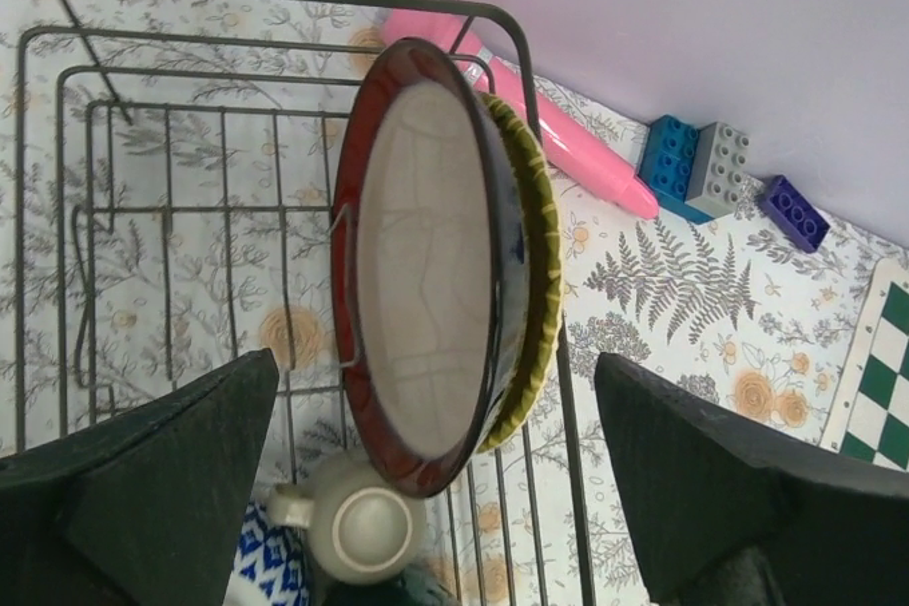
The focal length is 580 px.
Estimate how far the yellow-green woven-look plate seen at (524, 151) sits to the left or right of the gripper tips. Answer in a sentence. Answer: In the left-right direction, the yellow-green woven-look plate seen at (524, 151) is displaced from the claw by 3.6 centimetres right.
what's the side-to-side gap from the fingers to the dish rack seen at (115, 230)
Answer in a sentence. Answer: Measured sideways from the fingers, the position of the dish rack seen at (115, 230) is 18.7 centimetres left.
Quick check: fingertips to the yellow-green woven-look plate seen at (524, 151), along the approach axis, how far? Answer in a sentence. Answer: Only counting the approach direction, the yellow-green woven-look plate seen at (524, 151) is forward of the fingertip plane by 10.5 centimetres.
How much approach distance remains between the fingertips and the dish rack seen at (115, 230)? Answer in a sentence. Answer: The approach depth from the fingertips to the dish rack seen at (115, 230) is about 16.0 centimetres.
